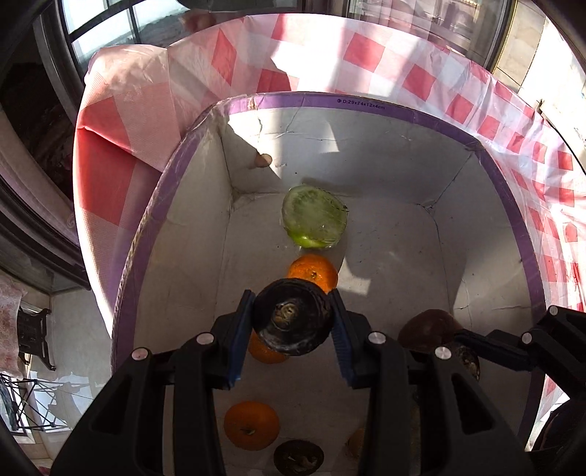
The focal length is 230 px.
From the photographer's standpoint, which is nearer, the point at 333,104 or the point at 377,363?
the point at 377,363

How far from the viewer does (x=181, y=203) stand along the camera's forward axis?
12.7cm

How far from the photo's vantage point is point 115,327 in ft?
0.242

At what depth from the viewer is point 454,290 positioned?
0.191 metres

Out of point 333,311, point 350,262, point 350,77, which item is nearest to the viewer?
point 333,311

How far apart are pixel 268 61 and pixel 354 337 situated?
0.334 metres

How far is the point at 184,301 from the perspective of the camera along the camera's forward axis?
139mm

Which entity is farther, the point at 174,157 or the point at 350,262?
the point at 350,262

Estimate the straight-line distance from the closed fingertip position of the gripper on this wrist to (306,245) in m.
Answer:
0.072

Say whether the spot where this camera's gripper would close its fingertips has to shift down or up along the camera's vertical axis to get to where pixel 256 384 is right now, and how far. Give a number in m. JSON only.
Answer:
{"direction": "down", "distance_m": 0.088}

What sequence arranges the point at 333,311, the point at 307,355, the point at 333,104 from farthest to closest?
the point at 307,355, the point at 333,104, the point at 333,311

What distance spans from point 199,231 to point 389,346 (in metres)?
0.142

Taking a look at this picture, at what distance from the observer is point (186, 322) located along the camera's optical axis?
0.462 ft

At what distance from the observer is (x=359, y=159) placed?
0.662 ft

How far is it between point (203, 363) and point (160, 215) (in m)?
0.082

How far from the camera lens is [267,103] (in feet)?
0.491

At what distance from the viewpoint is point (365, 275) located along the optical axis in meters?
0.208

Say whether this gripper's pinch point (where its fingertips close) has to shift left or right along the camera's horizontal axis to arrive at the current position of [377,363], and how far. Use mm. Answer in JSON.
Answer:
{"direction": "right", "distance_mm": 30}

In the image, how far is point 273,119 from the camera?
165 millimetres

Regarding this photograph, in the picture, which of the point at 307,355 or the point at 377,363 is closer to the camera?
the point at 377,363

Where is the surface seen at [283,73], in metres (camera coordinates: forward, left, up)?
(0.255, 0.012, 0.236)

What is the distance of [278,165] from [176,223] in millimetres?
124

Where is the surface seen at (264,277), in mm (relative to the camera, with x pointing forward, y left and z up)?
(206, 25, -33)

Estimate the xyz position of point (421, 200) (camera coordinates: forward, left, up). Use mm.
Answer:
(235, -153, 49)

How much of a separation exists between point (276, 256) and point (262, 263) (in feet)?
0.050

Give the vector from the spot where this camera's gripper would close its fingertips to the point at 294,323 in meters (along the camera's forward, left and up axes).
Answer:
(-0.030, -0.001, -0.003)

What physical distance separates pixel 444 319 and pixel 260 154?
8.46 inches
